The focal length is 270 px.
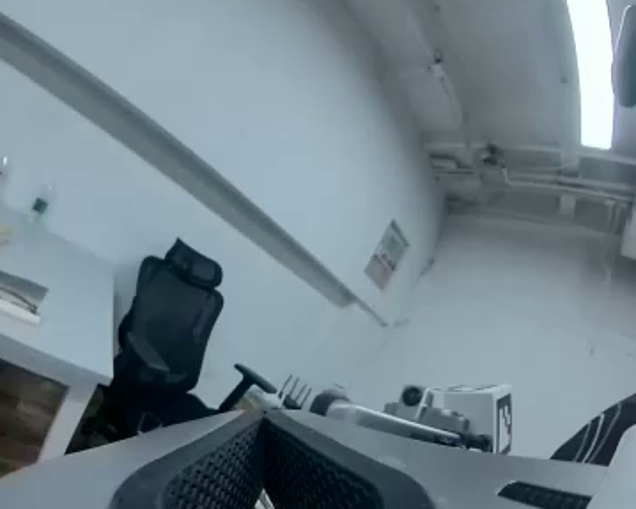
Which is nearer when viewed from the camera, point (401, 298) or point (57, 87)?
point (57, 87)

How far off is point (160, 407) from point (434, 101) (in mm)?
2763

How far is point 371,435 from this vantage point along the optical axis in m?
0.09

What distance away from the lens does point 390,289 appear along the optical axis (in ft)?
8.54

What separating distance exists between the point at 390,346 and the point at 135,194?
8.470 ft

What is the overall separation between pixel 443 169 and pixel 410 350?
1.79m

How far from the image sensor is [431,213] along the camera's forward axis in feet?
9.32

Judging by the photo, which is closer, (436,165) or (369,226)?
(369,226)

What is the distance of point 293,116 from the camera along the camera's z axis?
152.2cm

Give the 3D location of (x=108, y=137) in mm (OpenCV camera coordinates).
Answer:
(-972, -603, 1001)

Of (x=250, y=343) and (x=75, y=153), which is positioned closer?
(x=75, y=153)

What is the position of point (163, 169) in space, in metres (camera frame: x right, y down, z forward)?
(-0.778, -0.465, 1.218)

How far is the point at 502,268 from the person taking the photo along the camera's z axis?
2.46m

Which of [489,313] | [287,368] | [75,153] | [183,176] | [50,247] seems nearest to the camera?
[50,247]

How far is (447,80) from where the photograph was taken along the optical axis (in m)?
1.69

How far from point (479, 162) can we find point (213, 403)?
3.03 m

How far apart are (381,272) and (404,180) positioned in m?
0.84

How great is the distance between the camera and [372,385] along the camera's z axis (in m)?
2.52

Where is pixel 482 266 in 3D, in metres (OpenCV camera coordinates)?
(1.650, 0.098, 2.590)

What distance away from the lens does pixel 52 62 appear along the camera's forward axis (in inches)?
28.64

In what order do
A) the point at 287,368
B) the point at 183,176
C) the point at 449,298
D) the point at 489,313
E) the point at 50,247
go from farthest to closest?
the point at 449,298, the point at 489,313, the point at 287,368, the point at 183,176, the point at 50,247

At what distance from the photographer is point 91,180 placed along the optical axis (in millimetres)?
980

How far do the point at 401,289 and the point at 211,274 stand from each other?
6.580 ft
